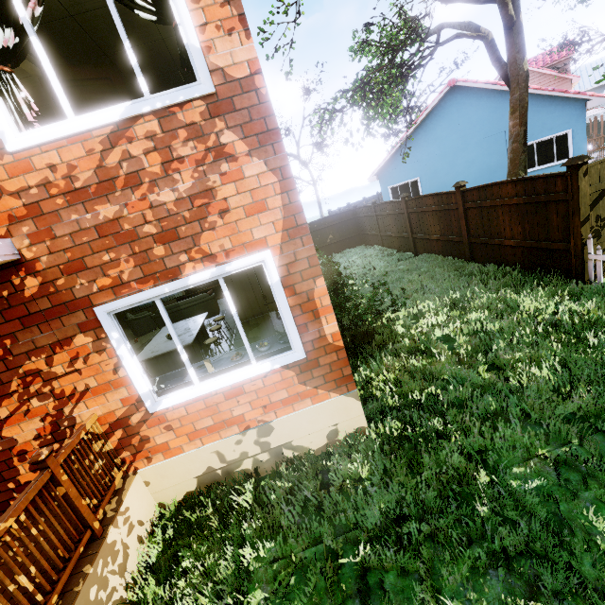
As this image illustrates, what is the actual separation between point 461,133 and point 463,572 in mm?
19520

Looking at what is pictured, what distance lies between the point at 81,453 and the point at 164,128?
348cm

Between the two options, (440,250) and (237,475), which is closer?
(237,475)

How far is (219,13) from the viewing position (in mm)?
2820

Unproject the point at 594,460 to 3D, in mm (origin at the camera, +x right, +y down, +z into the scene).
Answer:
(2913, 1582, 3021)

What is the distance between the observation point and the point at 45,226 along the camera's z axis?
119 inches

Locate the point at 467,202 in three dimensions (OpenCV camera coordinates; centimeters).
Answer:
(472, -285, 865)

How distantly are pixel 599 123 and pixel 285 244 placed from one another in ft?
154

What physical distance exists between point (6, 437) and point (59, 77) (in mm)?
4582

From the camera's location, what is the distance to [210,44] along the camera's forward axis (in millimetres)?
2869

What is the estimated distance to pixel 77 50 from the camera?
191 inches

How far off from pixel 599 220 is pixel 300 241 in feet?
21.2

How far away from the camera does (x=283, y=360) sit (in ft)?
12.3

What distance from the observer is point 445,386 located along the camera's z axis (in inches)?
174

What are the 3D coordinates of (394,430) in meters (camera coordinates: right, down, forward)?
(1.19, 1.66, 3.92)

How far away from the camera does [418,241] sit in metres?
12.1

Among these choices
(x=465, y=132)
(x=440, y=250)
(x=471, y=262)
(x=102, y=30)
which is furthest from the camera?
(x=465, y=132)

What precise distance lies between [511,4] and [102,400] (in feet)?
40.9

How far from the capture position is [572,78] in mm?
25234

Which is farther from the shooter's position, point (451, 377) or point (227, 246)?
point (451, 377)

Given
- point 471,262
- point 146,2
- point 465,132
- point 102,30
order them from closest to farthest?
1. point 146,2
2. point 102,30
3. point 471,262
4. point 465,132

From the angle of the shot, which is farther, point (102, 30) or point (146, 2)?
point (102, 30)

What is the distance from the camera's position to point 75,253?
313 cm
